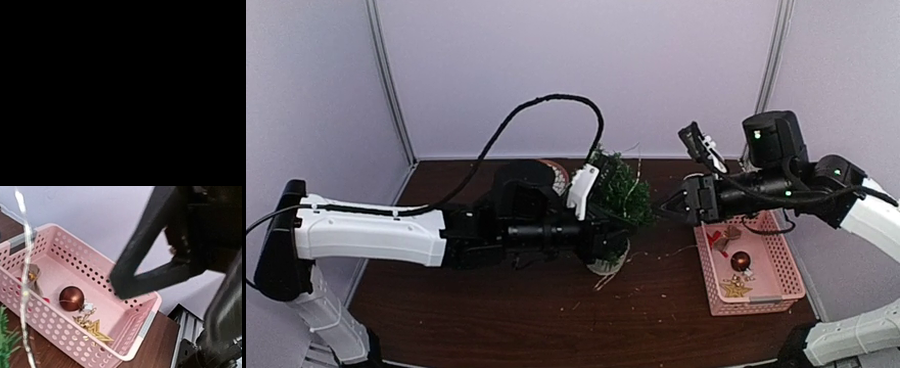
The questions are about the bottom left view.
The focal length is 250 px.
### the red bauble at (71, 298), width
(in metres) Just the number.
0.049

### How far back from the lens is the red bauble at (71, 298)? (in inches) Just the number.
17.8

